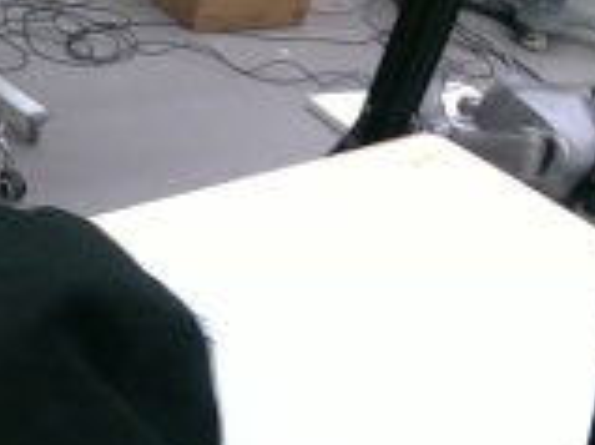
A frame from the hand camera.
If I'm looking through this camera, how far away is the point at column 548, row 383 (cm)?
62
If I'm looking through this camera, how far away is the point at column 533, row 50 (cm)?
361
If I'm looking through this camera, how far away is the point at column 533, row 117 (cm)?
225
If I'm looking through this camera, how far away is the point at column 372, row 293 (cm)?
65
If I'm looking through this camera, how far away is the point at column 458, row 69 (cm)?
318
If I'm looking through this camera, how far away is the point at column 570, row 84 (cm)?
336
Determine whether the point at column 211, row 72 is positioned at a distance of less than 500 centimetres from the camera. Return a boolean.
True
